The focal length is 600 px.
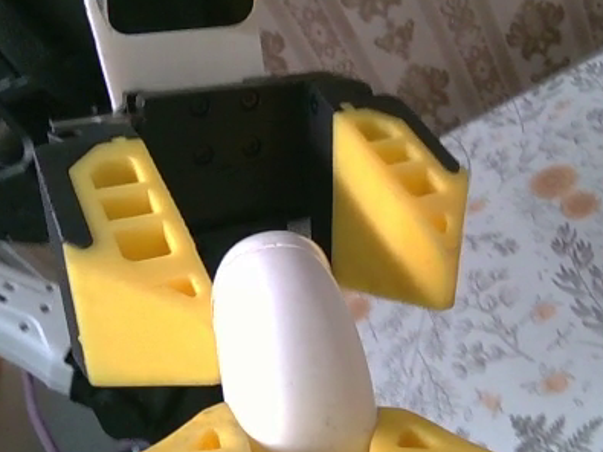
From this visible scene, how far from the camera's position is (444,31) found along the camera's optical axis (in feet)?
2.162

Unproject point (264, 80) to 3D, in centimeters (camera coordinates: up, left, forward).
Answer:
(4.6, 1.2, 18.7)

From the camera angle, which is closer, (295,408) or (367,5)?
(295,408)

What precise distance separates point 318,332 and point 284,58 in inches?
24.09

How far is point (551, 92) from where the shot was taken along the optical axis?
0.598 metres

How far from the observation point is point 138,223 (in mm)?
129

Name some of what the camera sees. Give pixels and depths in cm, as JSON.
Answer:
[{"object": "case", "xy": [284, 371], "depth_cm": 7.9}]

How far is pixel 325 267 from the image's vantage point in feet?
0.305

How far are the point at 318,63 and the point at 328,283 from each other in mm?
609

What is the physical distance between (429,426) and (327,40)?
24.19 inches

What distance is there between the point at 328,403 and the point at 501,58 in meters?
0.682

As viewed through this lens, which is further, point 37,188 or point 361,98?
point 37,188

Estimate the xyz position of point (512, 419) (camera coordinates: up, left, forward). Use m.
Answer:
(-0.124, -0.135, 0.382)

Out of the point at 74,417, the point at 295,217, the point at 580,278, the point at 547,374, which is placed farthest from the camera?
the point at 74,417

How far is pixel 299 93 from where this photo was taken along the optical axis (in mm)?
189

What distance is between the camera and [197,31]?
0.549ft

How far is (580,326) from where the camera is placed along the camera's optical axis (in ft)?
1.320

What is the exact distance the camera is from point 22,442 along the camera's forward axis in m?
0.648
